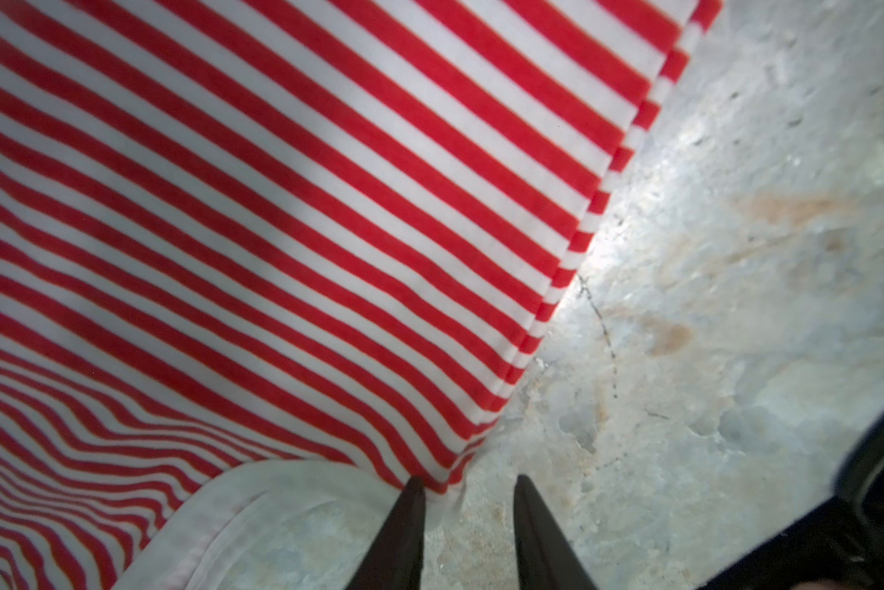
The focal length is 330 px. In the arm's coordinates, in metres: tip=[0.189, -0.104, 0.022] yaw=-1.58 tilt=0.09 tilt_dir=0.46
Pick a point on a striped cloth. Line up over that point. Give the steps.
Striped cloth: pixel (304, 187)
Going straight down, the gripper lands at: (466, 455)
Offset right in the image ≈ -0.041 m
Offset up in the image ≈ 0.076 m
Image right, in the arm's axes = (cos(yaw), sin(yaw)) = (cos(-1.58), sin(-1.58)) = (-0.009, -1.000)
Image up, in the arm's axes = (-sin(yaw), cos(yaw)) = (1.000, -0.009)
Move = offset right * image right + offset up * image up = -0.041 * (-0.009, -1.000) + 0.076 * (1.000, -0.009) = (0.076, 0.040) m
Goal = tip + move = (0.189, -0.104) + (0.076, 0.040) = (0.265, -0.064) m
Distance to move = sqrt(0.076^2 + 0.040^2) = 0.086 m
Lined up before the move (within 0.02 m)? 0.086 >= 0.02, so no
